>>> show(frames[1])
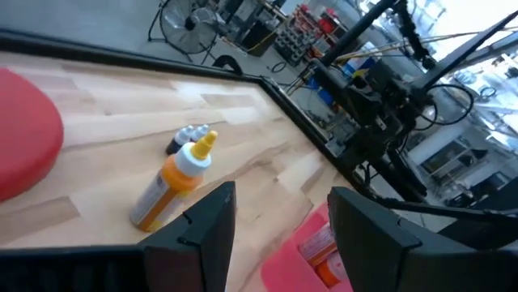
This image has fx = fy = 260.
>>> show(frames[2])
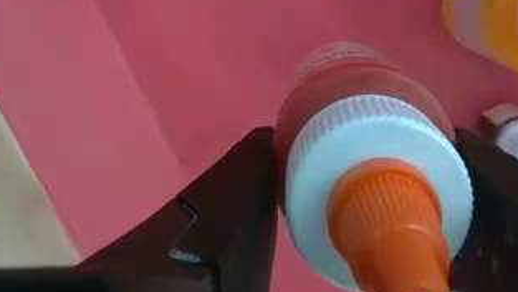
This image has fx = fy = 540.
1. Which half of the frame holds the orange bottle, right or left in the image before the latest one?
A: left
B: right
A
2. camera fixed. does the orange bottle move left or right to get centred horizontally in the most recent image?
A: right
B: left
B
